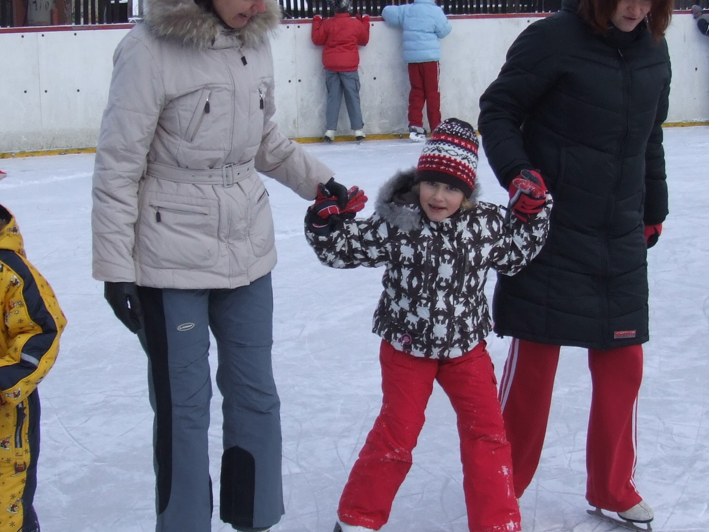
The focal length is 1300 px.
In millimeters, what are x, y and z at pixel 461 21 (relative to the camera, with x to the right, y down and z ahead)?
(1019, -2320, 12290)

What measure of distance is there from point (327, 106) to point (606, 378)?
8778 millimetres

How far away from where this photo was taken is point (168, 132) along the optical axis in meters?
2.72

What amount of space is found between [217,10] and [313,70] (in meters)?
9.19

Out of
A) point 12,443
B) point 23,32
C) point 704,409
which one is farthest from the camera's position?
point 23,32

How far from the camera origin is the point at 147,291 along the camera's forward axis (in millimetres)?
2748

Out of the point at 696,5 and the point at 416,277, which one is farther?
the point at 696,5

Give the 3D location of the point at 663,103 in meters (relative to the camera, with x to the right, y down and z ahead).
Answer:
(0.76, -0.40, 3.19)

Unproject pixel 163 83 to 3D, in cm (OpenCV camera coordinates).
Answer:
(-39, -38, 268)

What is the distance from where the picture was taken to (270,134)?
9.82 feet

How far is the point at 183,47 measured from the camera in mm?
2708

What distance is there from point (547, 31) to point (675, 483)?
1.36 m

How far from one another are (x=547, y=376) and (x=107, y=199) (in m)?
1.19

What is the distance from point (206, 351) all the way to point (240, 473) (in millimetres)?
296

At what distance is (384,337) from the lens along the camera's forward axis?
10.2ft

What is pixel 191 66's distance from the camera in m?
2.71

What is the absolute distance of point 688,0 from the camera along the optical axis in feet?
42.3

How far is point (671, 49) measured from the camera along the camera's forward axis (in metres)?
12.4

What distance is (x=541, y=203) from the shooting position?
2892mm

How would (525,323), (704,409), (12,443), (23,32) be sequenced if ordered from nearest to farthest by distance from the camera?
1. (12,443)
2. (525,323)
3. (704,409)
4. (23,32)

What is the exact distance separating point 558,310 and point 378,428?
0.51 meters

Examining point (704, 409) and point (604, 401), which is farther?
point (704, 409)

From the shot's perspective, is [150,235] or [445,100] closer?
[150,235]
